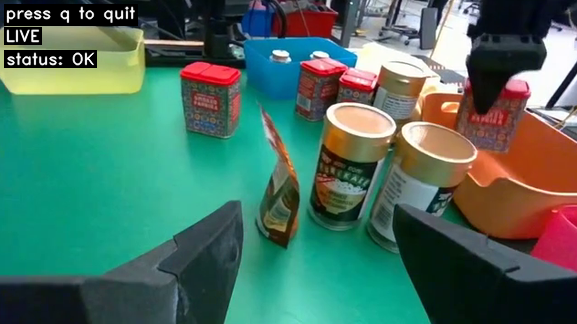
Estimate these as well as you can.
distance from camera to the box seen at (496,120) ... 0.297 m
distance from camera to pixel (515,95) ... 0.273 m
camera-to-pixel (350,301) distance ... 0.233 m
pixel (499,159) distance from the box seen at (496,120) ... 0.150 m
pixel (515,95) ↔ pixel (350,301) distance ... 0.243 m
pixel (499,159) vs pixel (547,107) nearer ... pixel (499,159)
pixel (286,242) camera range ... 0.260 m
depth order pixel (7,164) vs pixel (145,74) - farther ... pixel (145,74)
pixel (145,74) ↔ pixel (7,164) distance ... 0.272 m
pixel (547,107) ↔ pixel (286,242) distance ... 3.475 m
